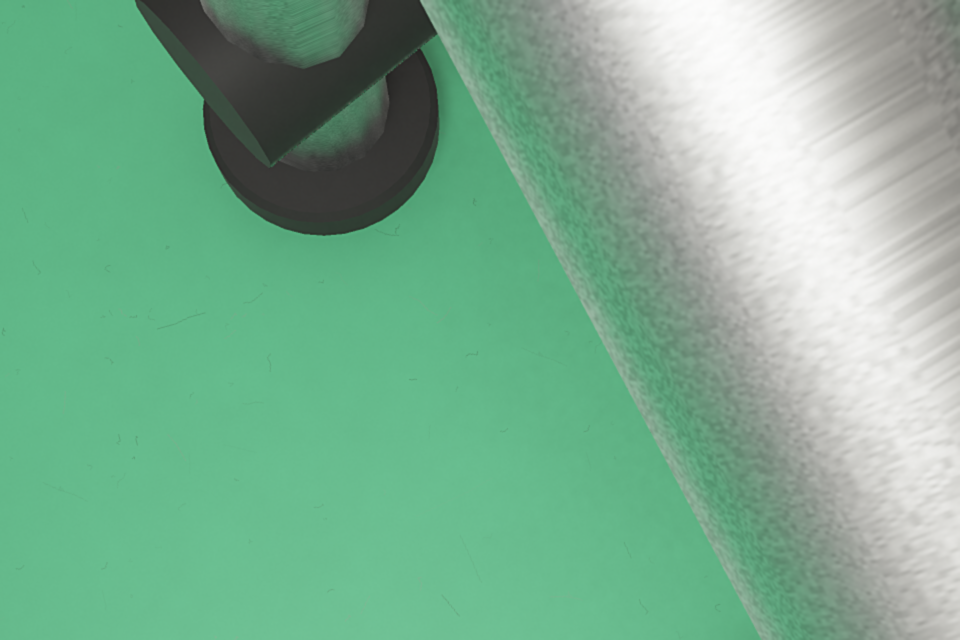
From where this photo was taken, how far away is the spot at pixel (451, 139)?
A. 10.8 cm B. 84.7 cm C. 42.6 cm D. 21.4 cm
-> B. 84.7 cm
Say the depth of the spot at pixel (655, 162).
A. 7.7 cm B. 4.8 cm C. 12.4 cm D. 19.8 cm
-> D. 19.8 cm
Which of these is closer to the viewer: the spot at pixel (769, 476) or the spot at pixel (286, 67)?
A. the spot at pixel (286, 67) B. the spot at pixel (769, 476)
-> B. the spot at pixel (769, 476)
At what distance from the camera does the spot at pixel (806, 216) appear?
A. 56.5 cm B. 19.5 cm C. 96.1 cm D. 33.2 cm
-> B. 19.5 cm
Check: the spot at pixel (345, 332) nearer than 40 cm to camera?
A. Yes B. No
-> B. No
Report the depth value at the spot at pixel (255, 35).
A. 106.7 cm B. 185.0 cm C. 61.5 cm
-> C. 61.5 cm
need distance the spot at pixel (286, 67) to the spot at pixel (451, 139)
A. 122.3 cm B. 37.2 cm C. 20.5 cm D. 67.5 cm
-> C. 20.5 cm
